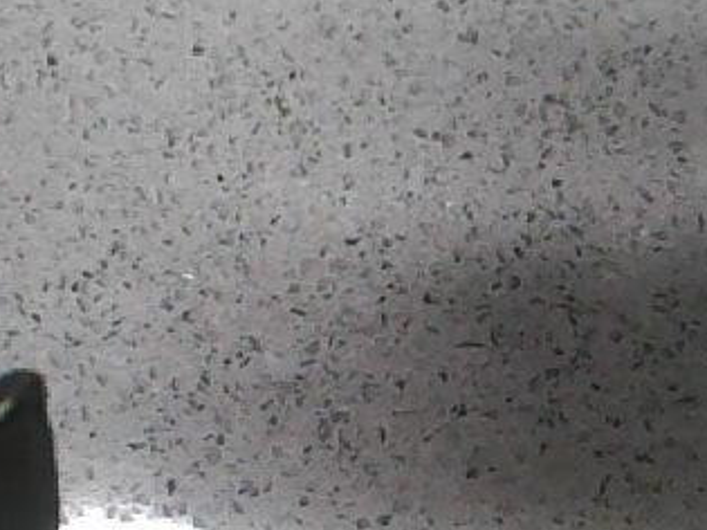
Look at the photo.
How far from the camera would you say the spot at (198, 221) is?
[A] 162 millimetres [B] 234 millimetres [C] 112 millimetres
B
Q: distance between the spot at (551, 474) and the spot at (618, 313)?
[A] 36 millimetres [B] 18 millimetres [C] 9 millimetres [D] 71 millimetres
A
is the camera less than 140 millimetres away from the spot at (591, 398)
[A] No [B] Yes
A
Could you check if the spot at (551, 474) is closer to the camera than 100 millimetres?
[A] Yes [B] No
B
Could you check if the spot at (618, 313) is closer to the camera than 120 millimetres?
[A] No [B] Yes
A
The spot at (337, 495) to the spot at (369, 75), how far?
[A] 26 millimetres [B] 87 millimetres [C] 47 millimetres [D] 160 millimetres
B
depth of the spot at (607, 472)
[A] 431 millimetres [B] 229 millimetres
B
